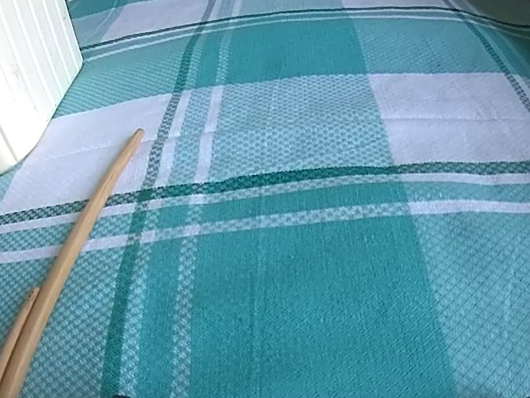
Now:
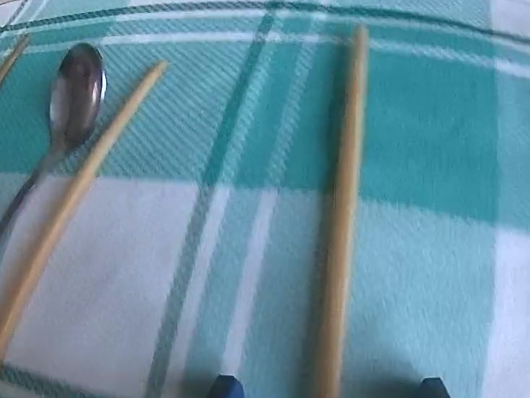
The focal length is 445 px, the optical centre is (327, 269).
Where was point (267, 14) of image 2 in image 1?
[138, 208]
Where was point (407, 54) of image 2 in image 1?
[306, 226]
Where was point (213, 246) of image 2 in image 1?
out of view
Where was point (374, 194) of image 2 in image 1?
out of view
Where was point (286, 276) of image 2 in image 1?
out of view
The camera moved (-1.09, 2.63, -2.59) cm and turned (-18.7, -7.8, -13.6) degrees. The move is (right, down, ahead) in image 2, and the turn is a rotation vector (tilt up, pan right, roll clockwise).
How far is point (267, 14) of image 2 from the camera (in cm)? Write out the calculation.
In image 1: (138, 208)
Lens distortion: too large to triangulate
Depth by eye ≈ 17.1 cm
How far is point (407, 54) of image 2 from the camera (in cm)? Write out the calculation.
In image 1: (306, 226)
Lens distortion: too large to triangulate
Depth by eye ≈ 16.2 cm
